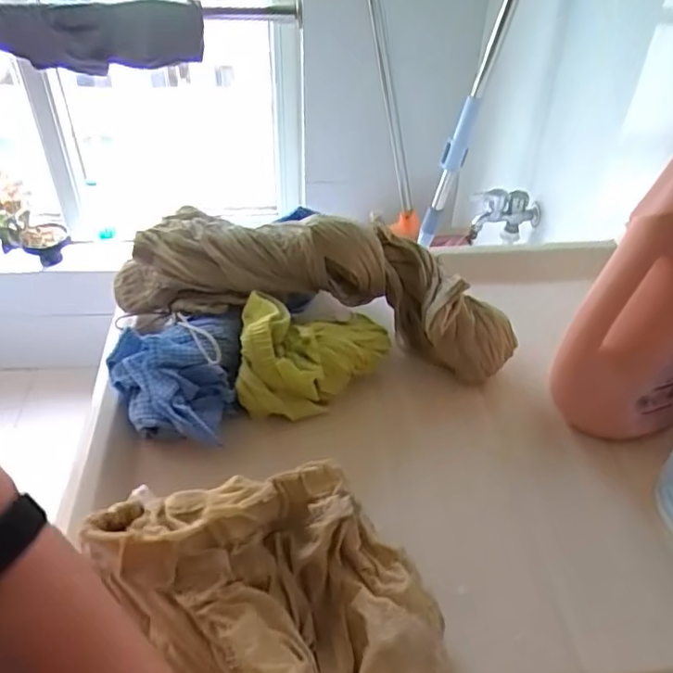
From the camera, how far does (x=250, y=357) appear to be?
0.50 meters

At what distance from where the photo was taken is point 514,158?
1.14 meters

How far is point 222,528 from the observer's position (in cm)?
35.7

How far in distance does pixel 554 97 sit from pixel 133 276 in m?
0.87

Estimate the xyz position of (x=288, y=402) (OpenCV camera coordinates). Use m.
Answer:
(-0.040, 0.055, 0.506)

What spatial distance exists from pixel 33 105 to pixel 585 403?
1.41 m

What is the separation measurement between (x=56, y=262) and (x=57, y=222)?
10.8 cm

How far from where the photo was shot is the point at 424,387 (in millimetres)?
583

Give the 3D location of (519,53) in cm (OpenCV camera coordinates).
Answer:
(30.0, -46.4, 100.0)

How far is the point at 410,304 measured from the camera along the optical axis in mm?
576

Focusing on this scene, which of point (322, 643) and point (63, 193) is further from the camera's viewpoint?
point (63, 193)

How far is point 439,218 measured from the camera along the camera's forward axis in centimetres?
116.8

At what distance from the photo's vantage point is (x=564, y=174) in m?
1.21

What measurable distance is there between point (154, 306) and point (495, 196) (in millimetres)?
673

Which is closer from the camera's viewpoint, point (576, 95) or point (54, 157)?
point (576, 95)

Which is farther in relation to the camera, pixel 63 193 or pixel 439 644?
pixel 63 193

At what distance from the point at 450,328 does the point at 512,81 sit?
2.240 feet

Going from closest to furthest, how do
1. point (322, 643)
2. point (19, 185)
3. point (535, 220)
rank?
point (322, 643) → point (535, 220) → point (19, 185)

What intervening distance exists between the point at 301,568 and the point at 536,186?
1014 millimetres

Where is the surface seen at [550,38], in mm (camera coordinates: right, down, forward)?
(349, -487, 997)

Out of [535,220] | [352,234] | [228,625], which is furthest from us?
[535,220]

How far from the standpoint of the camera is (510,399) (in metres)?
0.56

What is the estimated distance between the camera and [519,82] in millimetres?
1035
